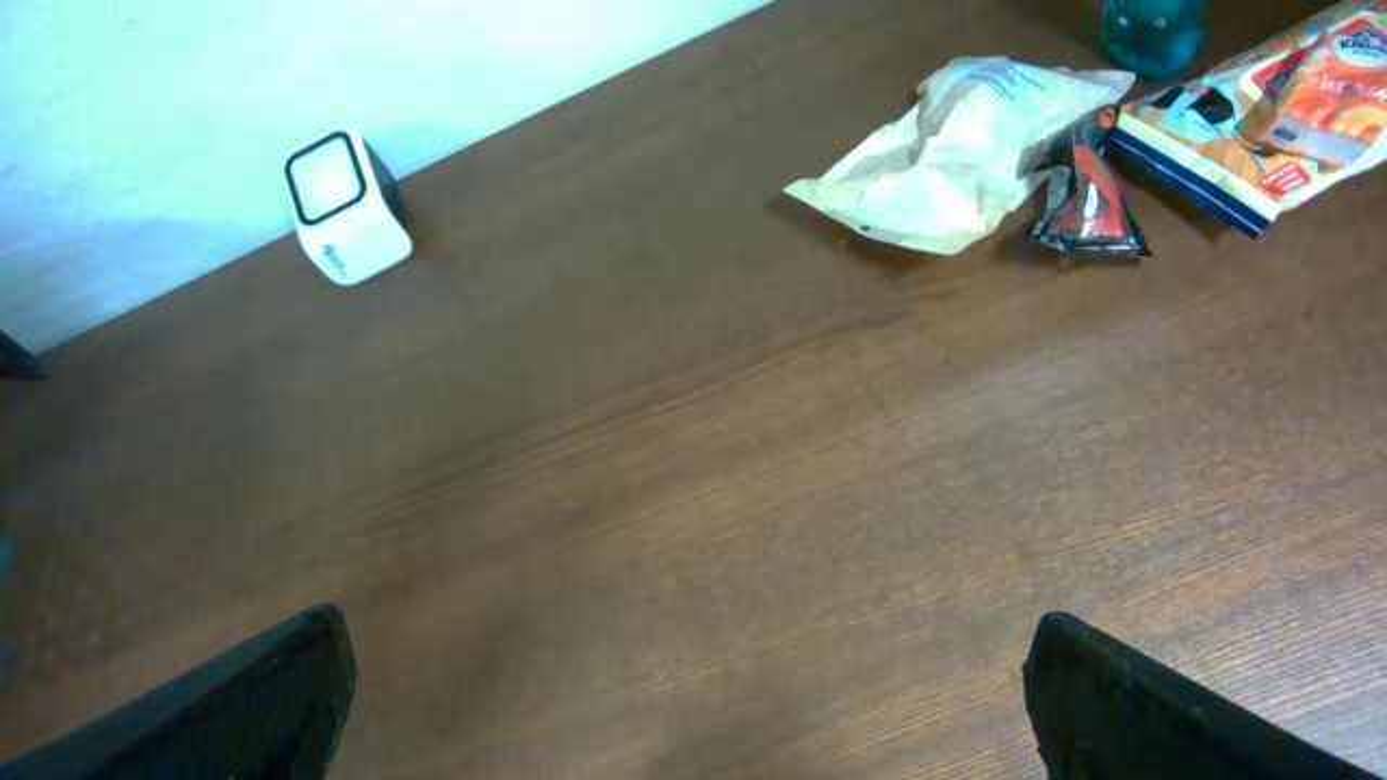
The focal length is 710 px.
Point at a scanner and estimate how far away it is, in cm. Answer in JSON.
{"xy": [347, 211], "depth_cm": 65.0}
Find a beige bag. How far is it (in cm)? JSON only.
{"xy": [952, 159], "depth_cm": 50.9}
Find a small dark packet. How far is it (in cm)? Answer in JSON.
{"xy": [1084, 206], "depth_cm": 46.3}
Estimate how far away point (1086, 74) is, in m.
0.514
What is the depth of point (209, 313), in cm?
74.7
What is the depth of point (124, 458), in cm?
66.5
